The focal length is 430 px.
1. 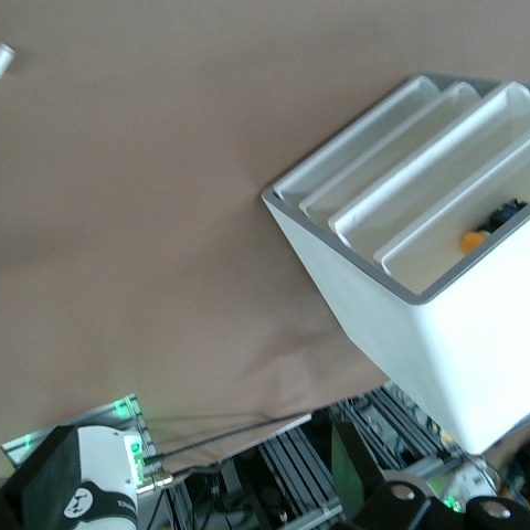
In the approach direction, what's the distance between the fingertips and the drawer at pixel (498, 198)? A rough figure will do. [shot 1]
271 mm
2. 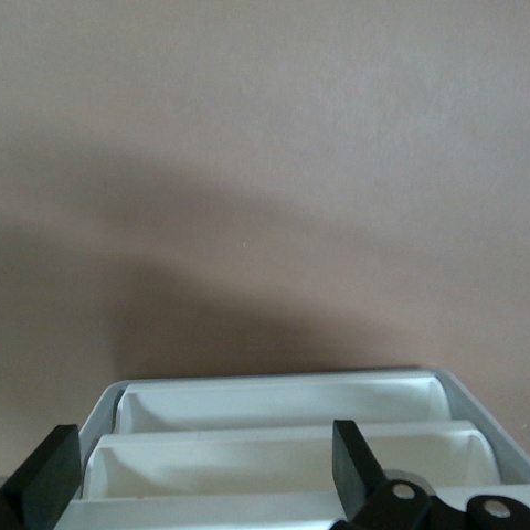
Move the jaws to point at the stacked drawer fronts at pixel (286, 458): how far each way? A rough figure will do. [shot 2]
44 mm to the right, 72 mm down
